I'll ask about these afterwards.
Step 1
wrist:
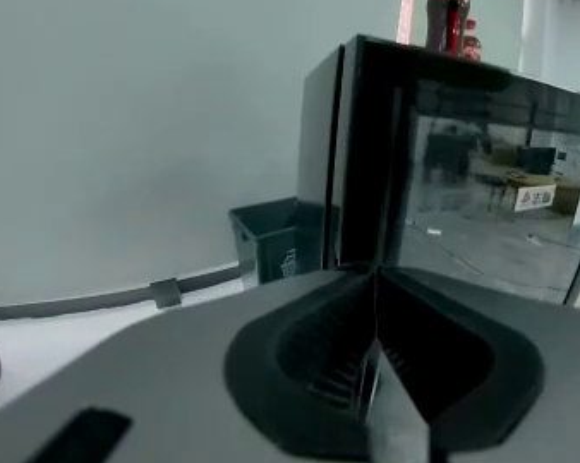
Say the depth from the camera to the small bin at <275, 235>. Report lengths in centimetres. 65.7cm.
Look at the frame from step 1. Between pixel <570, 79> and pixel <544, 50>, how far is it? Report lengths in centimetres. 100.8cm.
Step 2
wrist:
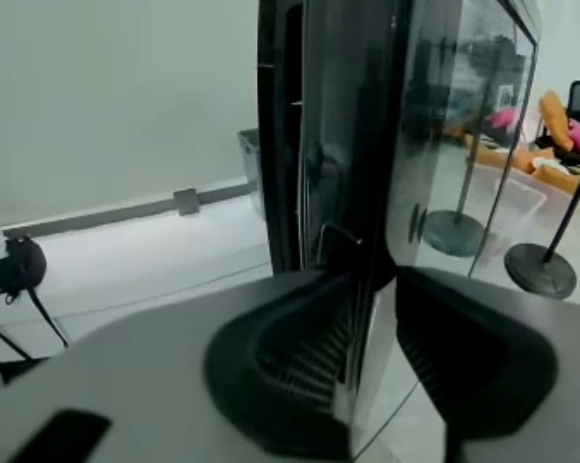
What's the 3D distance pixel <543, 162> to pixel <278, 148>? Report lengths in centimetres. 188.9cm.
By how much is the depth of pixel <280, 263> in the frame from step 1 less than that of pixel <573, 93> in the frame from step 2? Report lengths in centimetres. 37.8cm.
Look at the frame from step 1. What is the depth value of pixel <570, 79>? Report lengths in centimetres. 136.3cm.
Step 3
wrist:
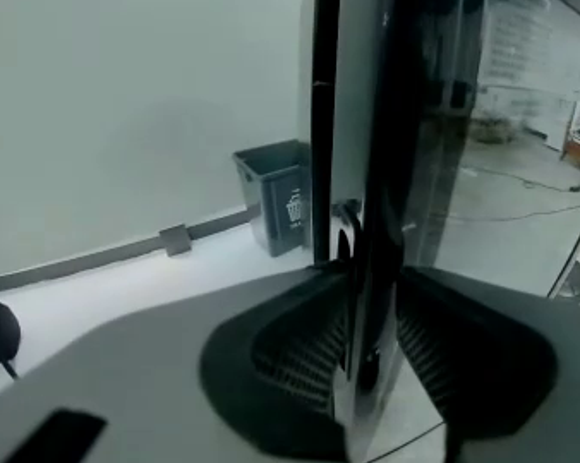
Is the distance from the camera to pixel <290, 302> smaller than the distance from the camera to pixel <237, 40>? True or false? True.
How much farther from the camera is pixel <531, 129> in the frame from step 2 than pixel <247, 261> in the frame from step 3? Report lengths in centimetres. 62.9cm.
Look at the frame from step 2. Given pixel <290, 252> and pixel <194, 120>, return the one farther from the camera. Pixel <194, 120>.
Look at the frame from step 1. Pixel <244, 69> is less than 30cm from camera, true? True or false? False.
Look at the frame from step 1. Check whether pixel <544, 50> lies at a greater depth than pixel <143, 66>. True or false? True.
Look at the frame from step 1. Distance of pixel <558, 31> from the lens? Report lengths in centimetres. 117.9cm.
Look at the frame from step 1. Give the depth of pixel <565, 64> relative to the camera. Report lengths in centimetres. 132.8cm.
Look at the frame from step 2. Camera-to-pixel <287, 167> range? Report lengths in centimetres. 34.8cm.
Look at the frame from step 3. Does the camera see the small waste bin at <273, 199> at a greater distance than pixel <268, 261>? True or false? False.
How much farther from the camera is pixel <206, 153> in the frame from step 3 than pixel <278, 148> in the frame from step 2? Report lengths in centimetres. 34.8cm.
